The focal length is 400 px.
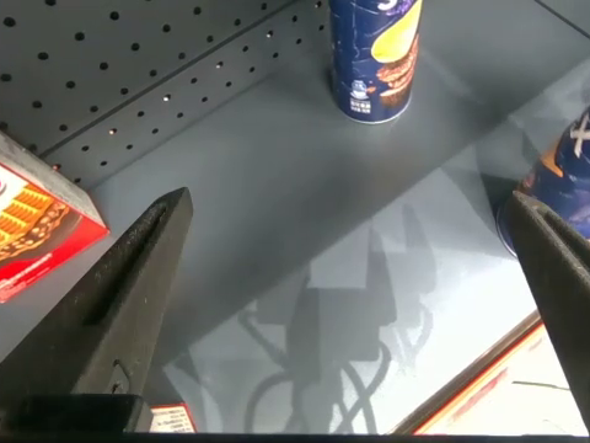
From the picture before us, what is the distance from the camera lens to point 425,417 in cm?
25.0

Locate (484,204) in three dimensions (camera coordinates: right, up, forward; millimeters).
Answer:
(143, 13, 296)

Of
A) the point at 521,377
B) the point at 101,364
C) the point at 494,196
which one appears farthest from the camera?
the point at 494,196

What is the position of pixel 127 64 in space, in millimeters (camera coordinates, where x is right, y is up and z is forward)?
(-115, 108, 284)

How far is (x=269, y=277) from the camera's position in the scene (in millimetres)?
298

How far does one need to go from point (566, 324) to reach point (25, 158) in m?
0.303

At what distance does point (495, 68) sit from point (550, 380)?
0.252 meters

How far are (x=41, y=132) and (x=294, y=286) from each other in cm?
20.5

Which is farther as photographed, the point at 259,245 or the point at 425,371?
the point at 259,245

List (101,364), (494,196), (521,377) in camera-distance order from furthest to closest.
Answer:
(494,196) → (521,377) → (101,364)

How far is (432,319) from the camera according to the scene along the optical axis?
0.271 metres

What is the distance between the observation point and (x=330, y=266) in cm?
29.4

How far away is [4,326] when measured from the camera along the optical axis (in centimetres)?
31.1

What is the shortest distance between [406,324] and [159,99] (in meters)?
0.250

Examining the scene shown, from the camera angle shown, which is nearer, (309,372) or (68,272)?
(309,372)

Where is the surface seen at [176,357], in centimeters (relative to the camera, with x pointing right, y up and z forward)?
(-8.2, -9.5, 28.5)

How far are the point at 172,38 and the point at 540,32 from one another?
0.314m

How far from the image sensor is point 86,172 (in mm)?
333

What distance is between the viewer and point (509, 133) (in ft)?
1.031

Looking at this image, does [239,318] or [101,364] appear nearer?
[101,364]

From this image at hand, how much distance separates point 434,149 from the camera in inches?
12.49

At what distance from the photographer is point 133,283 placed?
0.090m

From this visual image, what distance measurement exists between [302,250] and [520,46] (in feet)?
0.869
